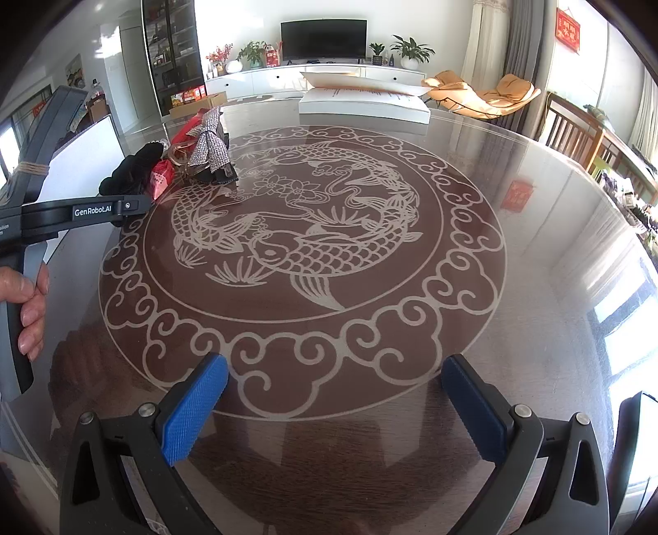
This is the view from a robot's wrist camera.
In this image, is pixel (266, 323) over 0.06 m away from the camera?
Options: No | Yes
Yes
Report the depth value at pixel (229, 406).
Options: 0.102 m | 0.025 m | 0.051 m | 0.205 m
0.102 m
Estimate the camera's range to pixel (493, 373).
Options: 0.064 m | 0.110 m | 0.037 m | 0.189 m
0.110 m
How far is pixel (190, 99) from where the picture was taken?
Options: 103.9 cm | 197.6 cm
197.6 cm
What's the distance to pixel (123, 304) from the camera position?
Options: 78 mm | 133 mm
133 mm
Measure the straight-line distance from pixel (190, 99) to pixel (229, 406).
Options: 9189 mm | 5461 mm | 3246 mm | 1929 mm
3246 mm
